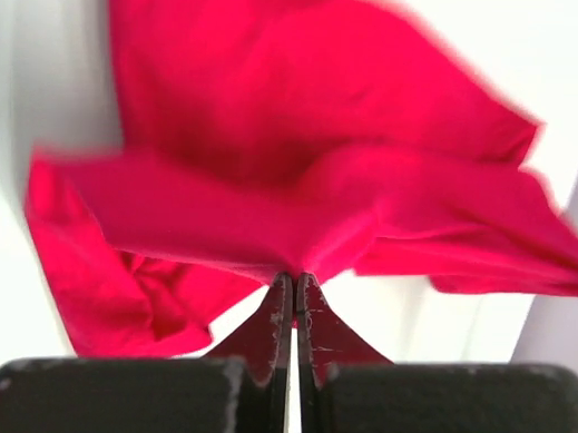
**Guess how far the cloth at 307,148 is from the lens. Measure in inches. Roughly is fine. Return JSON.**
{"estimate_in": 13}

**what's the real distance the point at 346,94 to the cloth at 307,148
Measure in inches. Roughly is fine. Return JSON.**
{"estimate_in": 2}

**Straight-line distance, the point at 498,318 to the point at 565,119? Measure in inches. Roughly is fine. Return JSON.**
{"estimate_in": 13}

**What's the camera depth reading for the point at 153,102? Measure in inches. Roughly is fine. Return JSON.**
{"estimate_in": 10}

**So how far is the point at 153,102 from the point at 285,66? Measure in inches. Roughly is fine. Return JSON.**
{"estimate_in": 4}

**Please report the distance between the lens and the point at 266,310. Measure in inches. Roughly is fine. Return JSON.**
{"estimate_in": 4}

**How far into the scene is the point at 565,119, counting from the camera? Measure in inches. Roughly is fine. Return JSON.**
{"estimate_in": 26}

